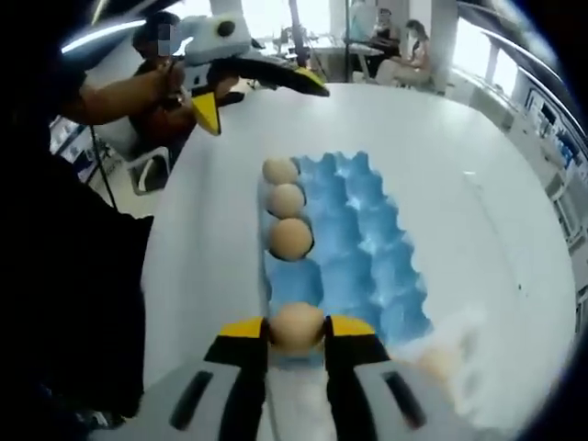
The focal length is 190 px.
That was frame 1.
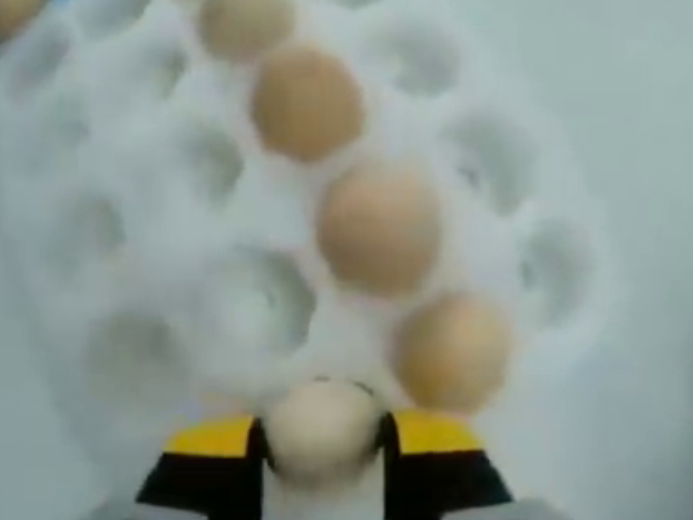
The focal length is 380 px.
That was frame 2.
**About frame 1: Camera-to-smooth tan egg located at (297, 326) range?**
Approximately 98 millimeters.

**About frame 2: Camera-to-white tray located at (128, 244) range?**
123 millimeters.

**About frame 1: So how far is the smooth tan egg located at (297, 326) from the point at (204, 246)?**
Around 177 millimeters.

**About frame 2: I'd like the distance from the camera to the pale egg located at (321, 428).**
Somewhere near 101 millimeters.

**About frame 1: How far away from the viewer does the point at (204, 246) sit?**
I'd estimate 227 millimeters.

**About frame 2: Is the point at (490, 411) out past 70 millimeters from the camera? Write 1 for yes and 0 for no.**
1

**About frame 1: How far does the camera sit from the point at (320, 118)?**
Approximately 362 millimeters.

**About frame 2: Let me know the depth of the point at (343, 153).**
Maybe 123 millimeters.

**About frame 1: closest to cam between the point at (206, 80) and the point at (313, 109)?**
The point at (206, 80) is the nearer one.

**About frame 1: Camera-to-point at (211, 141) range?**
Somewhere near 357 millimeters.

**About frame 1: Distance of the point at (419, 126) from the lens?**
341 millimeters or so.

